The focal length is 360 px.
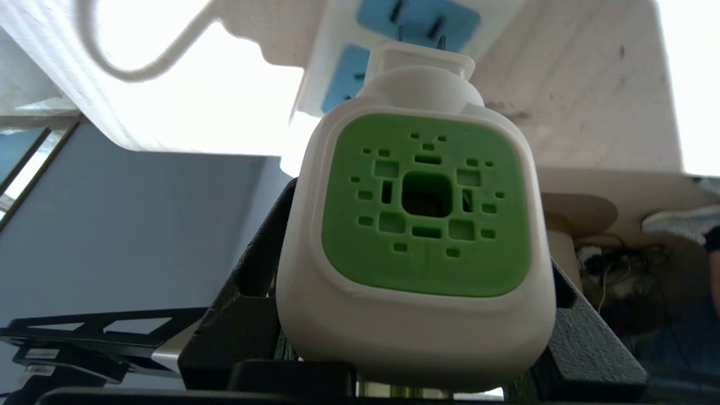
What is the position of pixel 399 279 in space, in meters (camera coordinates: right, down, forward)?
(0.007, 0.014, 0.068)

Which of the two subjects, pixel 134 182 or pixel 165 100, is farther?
pixel 134 182

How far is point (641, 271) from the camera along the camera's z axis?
4.177 feet

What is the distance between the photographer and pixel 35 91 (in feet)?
3.318

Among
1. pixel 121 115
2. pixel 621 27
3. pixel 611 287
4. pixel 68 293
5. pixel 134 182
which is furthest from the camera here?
pixel 611 287

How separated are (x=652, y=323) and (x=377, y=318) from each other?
1.576m

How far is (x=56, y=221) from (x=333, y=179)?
1.179 meters

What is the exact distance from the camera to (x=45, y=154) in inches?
40.79

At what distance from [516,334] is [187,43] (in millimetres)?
175

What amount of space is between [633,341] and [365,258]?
1.610m

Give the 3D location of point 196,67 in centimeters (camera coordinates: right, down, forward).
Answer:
(-8.0, -6.7, 17.5)

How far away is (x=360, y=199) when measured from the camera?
74mm

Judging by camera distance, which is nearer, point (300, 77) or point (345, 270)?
point (345, 270)

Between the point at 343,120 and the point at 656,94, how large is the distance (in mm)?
165

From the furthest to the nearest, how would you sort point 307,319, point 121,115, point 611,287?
1. point 611,287
2. point 121,115
3. point 307,319

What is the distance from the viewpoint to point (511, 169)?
0.078m

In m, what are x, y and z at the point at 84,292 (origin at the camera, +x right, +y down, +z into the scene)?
(-0.661, 0.210, 0.854)

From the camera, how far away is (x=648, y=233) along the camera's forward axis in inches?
46.56

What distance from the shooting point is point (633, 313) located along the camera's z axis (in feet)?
4.236

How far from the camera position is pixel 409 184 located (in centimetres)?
7.8

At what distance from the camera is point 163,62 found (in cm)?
17.4

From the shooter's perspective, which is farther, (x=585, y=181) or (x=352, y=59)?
(x=585, y=181)

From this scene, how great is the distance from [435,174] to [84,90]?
0.208 metres
